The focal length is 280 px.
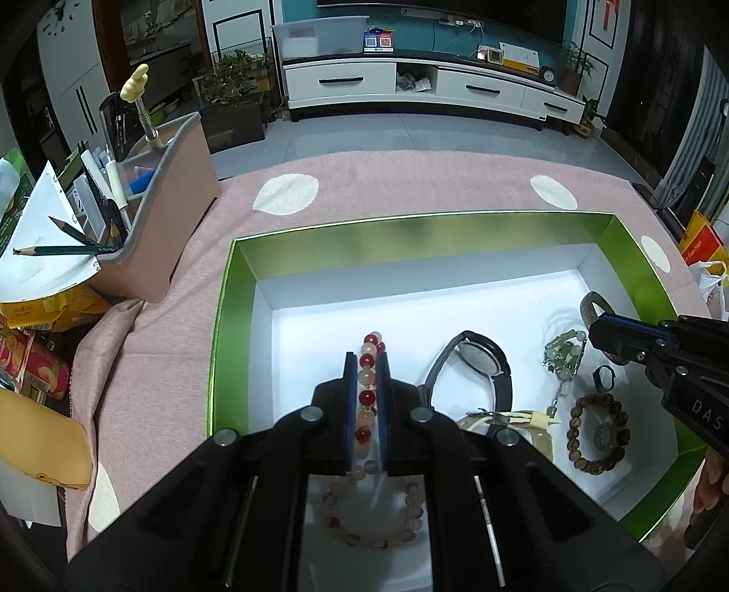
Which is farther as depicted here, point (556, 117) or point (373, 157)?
point (556, 117)

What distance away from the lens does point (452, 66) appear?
1.139m

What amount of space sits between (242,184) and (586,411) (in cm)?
39.1

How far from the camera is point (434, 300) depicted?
0.632 ft

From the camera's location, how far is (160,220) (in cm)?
18.6

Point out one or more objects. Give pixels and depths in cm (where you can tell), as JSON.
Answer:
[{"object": "yellow case", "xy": [40, 446]}, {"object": "pale pink bead bracelet", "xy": [373, 515]}, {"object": "green box", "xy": [409, 237], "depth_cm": 14.9}, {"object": "pink organizer", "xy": [168, 191], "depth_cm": 19.1}]

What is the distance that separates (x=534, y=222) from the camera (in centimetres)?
15.1

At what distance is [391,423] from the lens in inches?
3.01

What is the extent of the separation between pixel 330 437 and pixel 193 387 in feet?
0.460

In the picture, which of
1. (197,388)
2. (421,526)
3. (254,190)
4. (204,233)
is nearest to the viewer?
(421,526)

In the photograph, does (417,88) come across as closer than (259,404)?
No

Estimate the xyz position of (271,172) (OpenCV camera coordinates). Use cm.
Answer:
(-10.6, -13.2, 28.8)

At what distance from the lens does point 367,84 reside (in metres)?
1.232

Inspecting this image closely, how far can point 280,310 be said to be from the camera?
0.619 feet

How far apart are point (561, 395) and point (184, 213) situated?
34.9 cm

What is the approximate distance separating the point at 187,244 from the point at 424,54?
1678 mm

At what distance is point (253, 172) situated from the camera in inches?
11.55

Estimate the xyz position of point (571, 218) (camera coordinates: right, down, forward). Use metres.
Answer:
(0.144, -0.048, 0.151)
